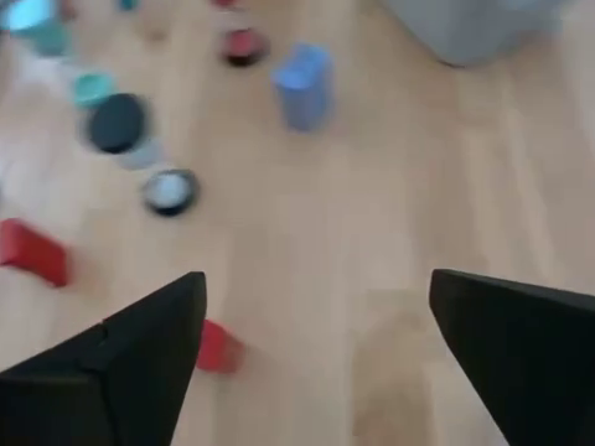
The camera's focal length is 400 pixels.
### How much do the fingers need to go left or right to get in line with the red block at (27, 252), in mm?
198 millimeters to the left

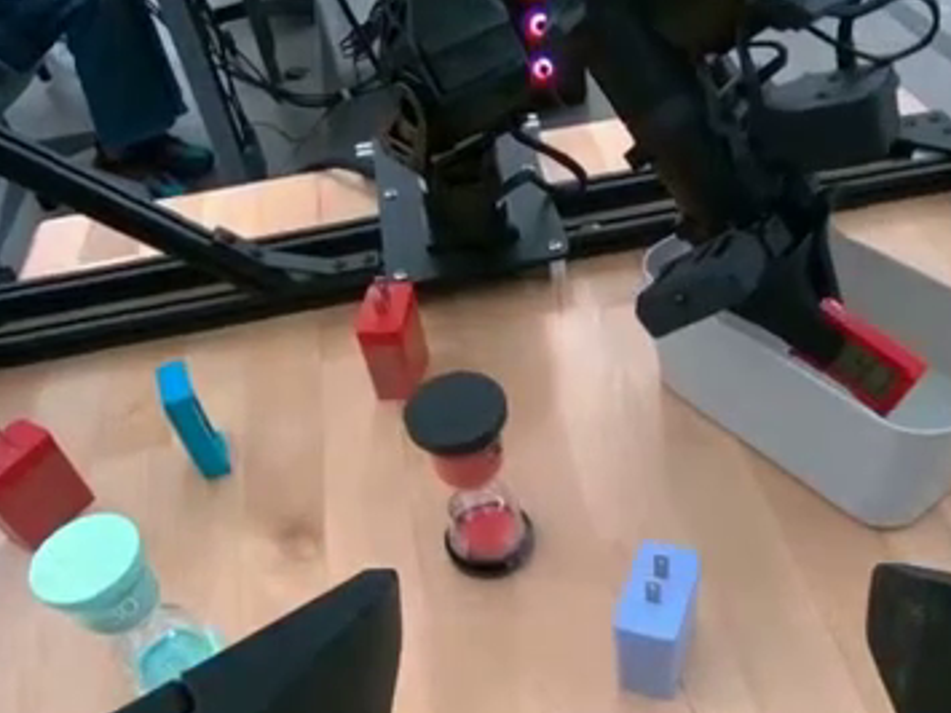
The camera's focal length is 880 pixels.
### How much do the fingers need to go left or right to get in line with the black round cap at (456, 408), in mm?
59 millimeters to the left

